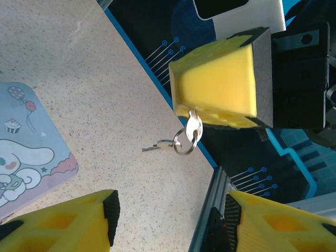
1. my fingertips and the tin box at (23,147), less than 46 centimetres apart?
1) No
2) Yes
2
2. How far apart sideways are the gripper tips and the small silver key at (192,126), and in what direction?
1.1 centimetres to the right.
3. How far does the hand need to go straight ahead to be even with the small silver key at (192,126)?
2.7 centimetres.
